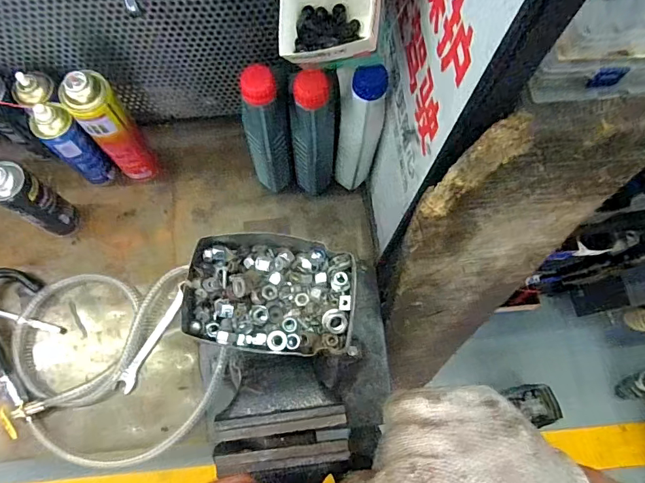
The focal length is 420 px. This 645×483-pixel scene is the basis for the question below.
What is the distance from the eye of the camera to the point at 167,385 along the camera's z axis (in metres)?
0.69

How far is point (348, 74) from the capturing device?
0.57 metres

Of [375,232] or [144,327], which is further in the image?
[375,232]

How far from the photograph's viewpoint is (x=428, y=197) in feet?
1.44

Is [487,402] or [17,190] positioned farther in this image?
[17,190]

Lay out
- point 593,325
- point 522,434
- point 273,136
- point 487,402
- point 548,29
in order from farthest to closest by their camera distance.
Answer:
1. point 593,325
2. point 273,136
3. point 548,29
4. point 487,402
5. point 522,434

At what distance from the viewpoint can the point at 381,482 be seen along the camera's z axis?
0.19 metres

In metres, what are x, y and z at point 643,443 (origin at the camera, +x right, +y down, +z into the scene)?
(1.062, 0.673, 1.355)

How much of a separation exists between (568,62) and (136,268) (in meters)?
0.69

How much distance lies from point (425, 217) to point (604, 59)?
0.19 m

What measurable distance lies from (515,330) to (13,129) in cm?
157.8

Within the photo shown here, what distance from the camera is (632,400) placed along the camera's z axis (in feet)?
4.58

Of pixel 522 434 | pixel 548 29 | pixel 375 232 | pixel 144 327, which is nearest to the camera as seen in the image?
pixel 522 434

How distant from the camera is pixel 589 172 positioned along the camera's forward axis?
0.39 m

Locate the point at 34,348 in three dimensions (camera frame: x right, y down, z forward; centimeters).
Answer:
(-49.2, 18.5, 69.9)

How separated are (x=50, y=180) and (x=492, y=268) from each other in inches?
30.82

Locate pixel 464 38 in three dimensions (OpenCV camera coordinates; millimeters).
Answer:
(113, -161, 355)

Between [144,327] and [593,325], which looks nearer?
[144,327]

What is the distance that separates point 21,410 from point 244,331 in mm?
448

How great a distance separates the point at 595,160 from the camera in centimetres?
37.7

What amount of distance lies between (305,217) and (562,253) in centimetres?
70.7

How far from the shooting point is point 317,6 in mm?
466

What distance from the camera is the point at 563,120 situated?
34.1cm
